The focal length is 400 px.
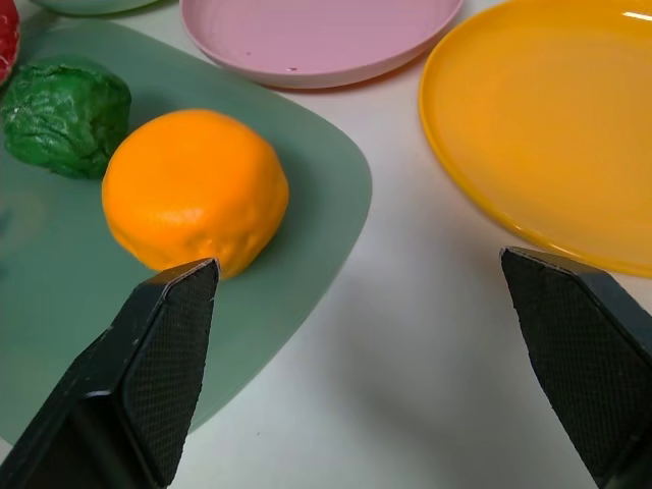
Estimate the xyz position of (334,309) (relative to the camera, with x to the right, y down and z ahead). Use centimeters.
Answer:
(0.6, 2.9, 18.0)

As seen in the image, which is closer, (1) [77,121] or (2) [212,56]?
(1) [77,121]

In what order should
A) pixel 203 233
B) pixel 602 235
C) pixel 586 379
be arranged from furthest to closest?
pixel 602 235
pixel 203 233
pixel 586 379

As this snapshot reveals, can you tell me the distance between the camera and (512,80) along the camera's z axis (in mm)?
239

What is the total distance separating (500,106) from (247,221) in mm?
168

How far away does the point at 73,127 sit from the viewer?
0.19 meters

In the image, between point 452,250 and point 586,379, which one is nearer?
point 586,379

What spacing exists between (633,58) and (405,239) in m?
0.19

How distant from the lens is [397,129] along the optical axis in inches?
9.07

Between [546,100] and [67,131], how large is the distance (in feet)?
0.84

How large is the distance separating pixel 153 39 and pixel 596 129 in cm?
29.9

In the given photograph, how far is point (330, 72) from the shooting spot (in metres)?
0.23

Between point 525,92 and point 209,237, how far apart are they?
8.02 inches

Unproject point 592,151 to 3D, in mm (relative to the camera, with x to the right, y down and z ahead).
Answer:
(144, -49, 211)

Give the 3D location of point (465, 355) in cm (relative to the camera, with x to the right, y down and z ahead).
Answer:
(5.9, 4.6, 16.5)

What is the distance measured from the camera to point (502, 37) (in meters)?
0.26

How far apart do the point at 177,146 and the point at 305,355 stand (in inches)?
3.94

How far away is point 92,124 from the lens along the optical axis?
0.20 metres

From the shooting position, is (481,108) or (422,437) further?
(481,108)

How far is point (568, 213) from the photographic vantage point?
191 mm

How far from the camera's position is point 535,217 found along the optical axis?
0.626ft

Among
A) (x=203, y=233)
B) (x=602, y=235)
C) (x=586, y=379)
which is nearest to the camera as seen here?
(x=586, y=379)

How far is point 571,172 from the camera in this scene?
0.671 ft
